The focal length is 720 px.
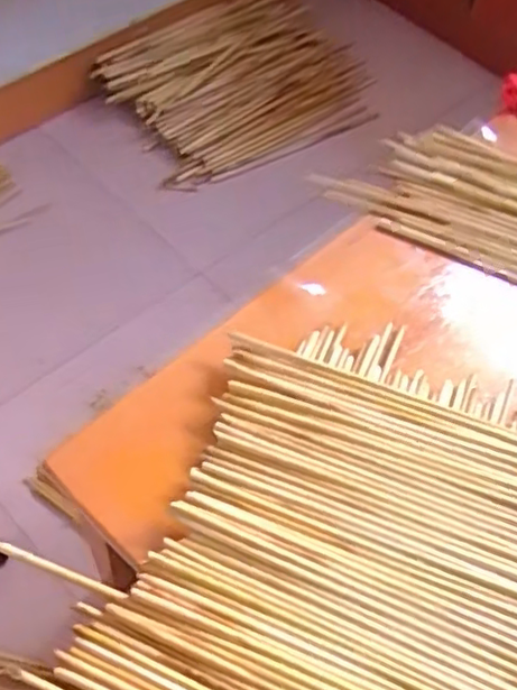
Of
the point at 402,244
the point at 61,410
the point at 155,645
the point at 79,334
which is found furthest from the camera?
the point at 79,334

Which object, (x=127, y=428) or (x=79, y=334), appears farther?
(x=79, y=334)

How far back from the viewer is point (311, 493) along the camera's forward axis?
0.738 metres

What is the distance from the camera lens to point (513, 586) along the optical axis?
2.281 feet

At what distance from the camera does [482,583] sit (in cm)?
69.6

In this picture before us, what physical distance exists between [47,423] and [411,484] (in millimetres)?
706

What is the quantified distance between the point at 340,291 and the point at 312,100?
2.938 feet

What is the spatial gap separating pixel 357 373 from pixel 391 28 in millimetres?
1130

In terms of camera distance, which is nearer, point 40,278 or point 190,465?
point 190,465

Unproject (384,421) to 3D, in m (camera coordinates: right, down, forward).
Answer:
(0.135, 0.086, 0.781)

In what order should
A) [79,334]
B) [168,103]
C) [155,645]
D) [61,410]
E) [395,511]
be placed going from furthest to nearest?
[168,103]
[79,334]
[61,410]
[395,511]
[155,645]

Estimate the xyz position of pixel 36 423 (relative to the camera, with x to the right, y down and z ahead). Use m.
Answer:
(-0.388, 0.141, 1.227)

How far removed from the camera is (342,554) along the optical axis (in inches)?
27.77

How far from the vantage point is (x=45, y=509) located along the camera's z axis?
3.790 feet

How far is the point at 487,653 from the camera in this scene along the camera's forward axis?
65.5 cm

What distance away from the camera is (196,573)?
26.81 inches

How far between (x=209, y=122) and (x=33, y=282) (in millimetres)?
512

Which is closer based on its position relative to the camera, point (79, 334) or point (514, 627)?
point (514, 627)

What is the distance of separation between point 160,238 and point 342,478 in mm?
895

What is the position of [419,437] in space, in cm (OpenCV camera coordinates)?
(17.3, 10.2, 77.3)

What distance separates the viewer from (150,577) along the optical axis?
2.200ft

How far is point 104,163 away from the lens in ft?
5.205

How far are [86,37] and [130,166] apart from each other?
11.24 inches
